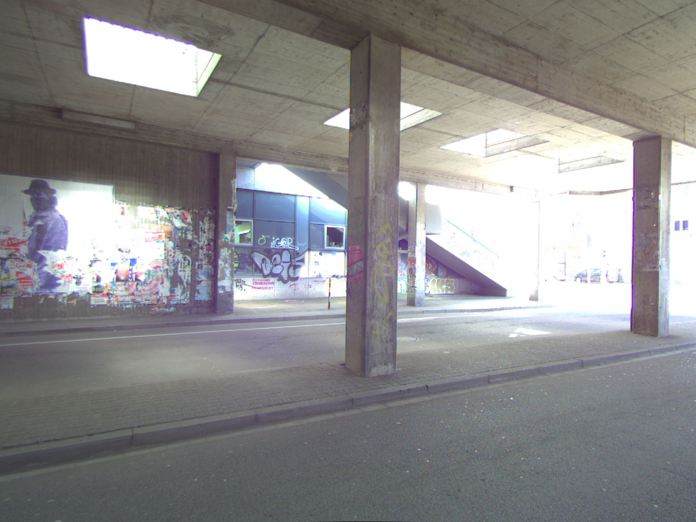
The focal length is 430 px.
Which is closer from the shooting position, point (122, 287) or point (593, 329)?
point (593, 329)

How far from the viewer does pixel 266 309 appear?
13.0 m

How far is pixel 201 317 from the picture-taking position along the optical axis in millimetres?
11137

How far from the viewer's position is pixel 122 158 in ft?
37.4

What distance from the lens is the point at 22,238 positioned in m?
10.4

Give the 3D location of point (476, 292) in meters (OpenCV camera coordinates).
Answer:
(6.29, 1.48, 20.70)

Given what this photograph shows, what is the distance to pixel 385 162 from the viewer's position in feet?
17.5

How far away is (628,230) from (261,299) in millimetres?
11712

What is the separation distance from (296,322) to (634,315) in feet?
25.4

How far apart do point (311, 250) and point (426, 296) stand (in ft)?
17.2

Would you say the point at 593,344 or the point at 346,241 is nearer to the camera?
the point at 346,241

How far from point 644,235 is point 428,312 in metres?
6.46

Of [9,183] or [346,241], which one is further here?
[9,183]

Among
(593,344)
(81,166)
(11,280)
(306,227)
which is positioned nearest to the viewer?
(593,344)

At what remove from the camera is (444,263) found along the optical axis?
70.0ft

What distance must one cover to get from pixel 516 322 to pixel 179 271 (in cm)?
920

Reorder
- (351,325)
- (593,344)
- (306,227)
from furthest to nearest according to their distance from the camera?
(306,227) > (593,344) > (351,325)

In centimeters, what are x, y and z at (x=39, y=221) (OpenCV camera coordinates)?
(-737, -90, 1057)

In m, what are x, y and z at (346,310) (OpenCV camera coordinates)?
(-0.02, 0.62, 5.50)

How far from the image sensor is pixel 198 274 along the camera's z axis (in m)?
12.3

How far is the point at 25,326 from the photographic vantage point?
31.1ft

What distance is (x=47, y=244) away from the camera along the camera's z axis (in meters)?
10.7

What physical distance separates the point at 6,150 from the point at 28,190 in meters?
0.95
